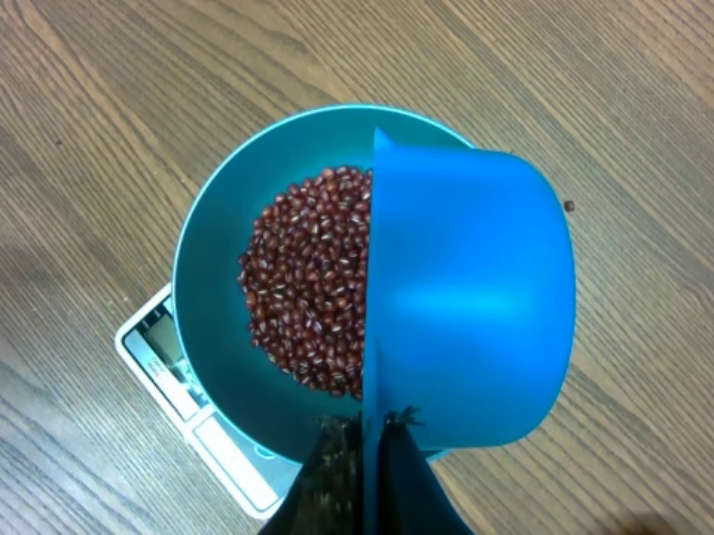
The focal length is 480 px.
Tell me the distance from the viewpoint to the surface at (619, 492). Measure in mm. A rough figure will do.
Around 302 mm.

How far does the beans located at (301, 283) lie from the point of view of this shot? Measure in mm. A rough figure will do.
Around 260 mm.

Need depth of the bowl located at (197, 283) from the camera. Measure in mm. A rough figure will do.
Around 233 mm.

Where along the depth axis is the surface at (49, 164), counting from the camera? Measure in mm. A rough figure will do.
Around 335 mm.

The surface at (603, 357) is how far from the camera? Measure in mm. A rough figure will do.
Around 307 mm.

How far is the surface at (69, 305) from me, looking through this camera? Measure in mm. A rough figure will do.
Around 329 mm.

In the actual world, the surface at (223, 437) is how far from the beans located at (301, 283)? Measure in mm. A rough figure will do.
Around 119 mm.

